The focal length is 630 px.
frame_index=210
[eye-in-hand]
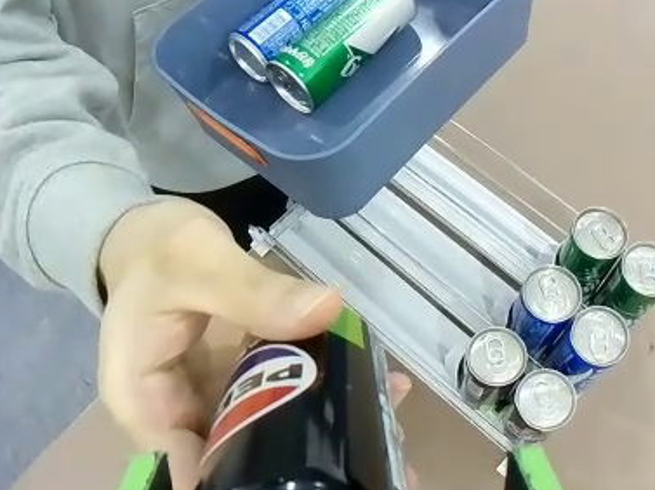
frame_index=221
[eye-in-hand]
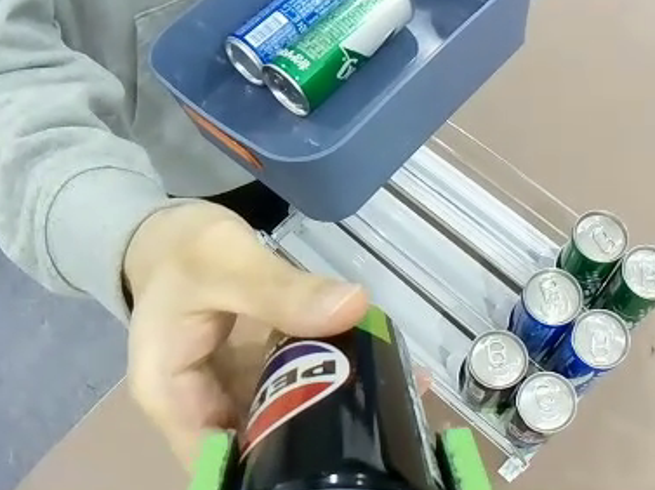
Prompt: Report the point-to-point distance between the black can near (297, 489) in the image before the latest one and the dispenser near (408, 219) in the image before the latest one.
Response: ~59.2 cm.

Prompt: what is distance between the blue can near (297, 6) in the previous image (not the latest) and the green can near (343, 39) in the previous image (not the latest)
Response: ~5.2 cm.

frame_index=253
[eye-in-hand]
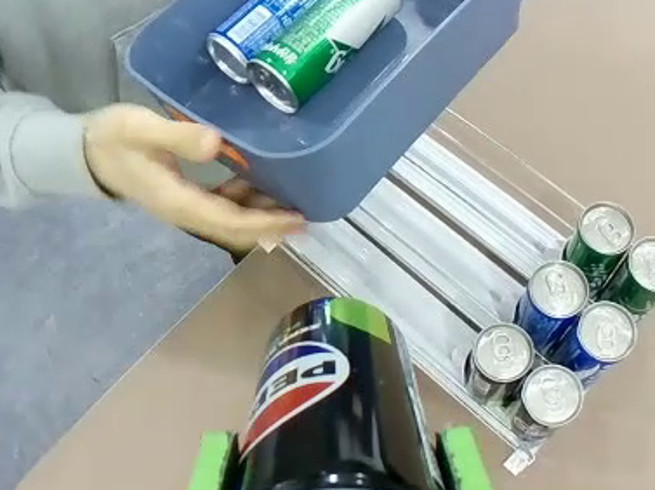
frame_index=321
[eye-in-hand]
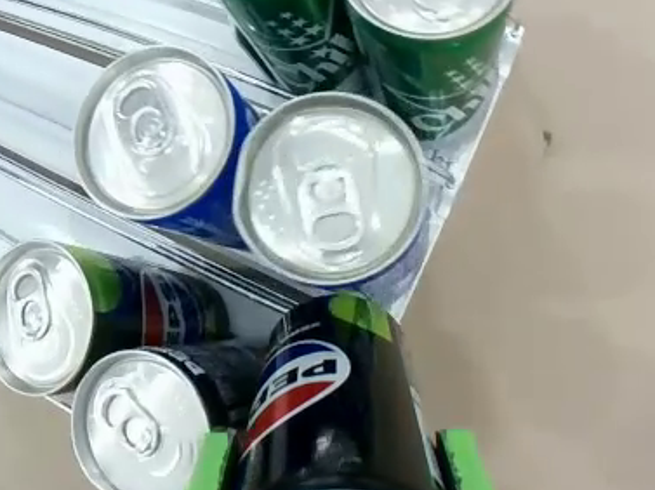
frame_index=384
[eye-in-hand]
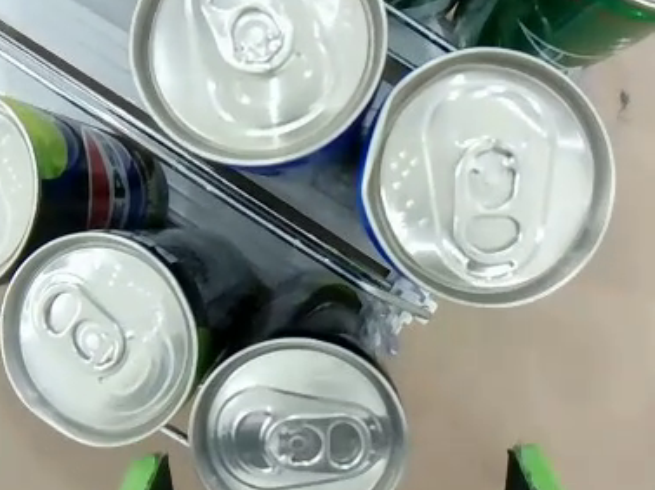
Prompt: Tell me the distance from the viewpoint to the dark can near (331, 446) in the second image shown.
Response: ~12.2 cm.

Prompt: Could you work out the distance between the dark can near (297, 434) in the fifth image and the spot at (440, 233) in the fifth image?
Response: ~5.9 cm.

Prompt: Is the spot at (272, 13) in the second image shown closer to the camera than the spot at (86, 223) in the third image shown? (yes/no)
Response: Yes.

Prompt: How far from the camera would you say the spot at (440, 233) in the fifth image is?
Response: ~12.1 cm.

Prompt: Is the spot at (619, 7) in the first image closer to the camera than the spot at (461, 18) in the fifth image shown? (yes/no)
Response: No.

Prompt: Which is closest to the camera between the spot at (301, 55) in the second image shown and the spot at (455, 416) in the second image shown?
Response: The spot at (301, 55) in the second image shown.

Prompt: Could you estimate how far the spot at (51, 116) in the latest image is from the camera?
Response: ~16.6 cm.

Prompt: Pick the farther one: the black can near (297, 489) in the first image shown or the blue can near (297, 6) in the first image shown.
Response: The blue can.

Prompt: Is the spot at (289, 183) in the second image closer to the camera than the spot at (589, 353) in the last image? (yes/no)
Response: No.

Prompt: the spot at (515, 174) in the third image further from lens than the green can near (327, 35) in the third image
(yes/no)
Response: Yes.

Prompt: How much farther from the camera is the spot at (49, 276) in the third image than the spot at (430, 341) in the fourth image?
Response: 147.8 cm.

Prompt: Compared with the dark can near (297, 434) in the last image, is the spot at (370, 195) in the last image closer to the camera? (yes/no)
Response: Yes.

